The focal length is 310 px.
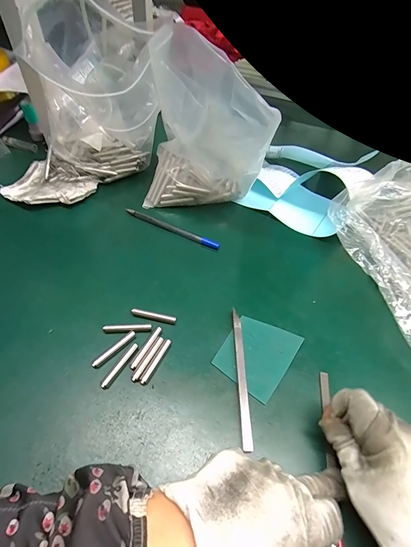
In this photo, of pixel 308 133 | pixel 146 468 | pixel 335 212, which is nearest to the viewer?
pixel 146 468

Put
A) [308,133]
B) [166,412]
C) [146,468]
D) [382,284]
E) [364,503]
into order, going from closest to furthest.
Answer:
[364,503] < [146,468] < [166,412] < [382,284] < [308,133]

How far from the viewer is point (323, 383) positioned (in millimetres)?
303

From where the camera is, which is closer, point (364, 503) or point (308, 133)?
point (364, 503)

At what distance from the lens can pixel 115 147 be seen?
0.47 m

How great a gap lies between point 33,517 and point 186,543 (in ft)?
0.28

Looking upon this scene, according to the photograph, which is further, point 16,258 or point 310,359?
point 16,258

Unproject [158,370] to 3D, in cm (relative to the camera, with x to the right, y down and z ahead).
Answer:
(-4.5, 9.2, 29.8)

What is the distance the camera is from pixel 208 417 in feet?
0.91

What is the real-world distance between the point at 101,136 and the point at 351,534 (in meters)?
0.50

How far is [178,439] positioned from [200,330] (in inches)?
4.18

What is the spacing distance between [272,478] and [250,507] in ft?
0.08

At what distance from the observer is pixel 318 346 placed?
329mm

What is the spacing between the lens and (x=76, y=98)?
36.2 cm

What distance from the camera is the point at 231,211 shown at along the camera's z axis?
0.47 metres

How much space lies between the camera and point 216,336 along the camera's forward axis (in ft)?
1.07

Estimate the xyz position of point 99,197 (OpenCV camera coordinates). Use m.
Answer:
(-0.157, -0.112, 0.463)

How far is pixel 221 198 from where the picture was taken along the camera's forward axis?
453 millimetres

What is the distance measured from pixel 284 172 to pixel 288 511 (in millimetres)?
456

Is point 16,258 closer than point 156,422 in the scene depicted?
No

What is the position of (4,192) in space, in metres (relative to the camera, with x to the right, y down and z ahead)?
(-0.281, -0.113, 0.436)

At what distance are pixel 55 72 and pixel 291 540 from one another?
1.561 ft

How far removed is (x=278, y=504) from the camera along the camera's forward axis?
0.608 feet
